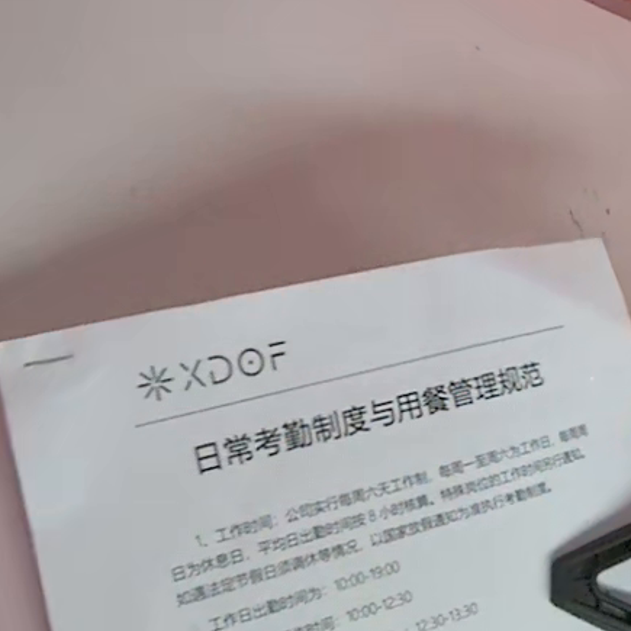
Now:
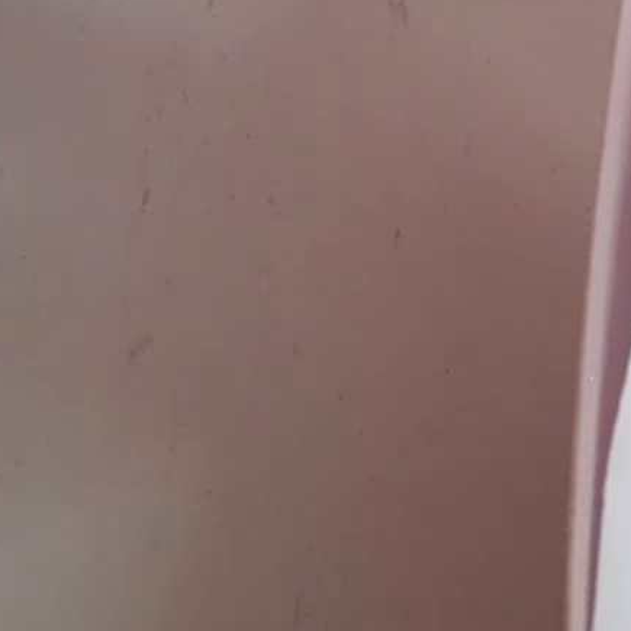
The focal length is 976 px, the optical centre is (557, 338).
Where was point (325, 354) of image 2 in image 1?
out of view
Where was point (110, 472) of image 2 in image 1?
out of view
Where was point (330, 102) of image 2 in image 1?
out of view
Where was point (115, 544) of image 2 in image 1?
out of view
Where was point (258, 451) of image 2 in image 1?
out of view
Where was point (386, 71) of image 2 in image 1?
out of view
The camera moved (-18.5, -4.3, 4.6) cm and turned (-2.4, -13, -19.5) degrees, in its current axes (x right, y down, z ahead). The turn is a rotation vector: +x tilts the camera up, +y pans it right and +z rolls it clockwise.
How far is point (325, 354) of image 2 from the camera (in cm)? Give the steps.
In image 1: out of view, so can't triangulate
Depth: about 16.8 cm
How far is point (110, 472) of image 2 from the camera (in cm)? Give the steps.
In image 1: out of view, so can't triangulate
Depth: about 14.5 cm
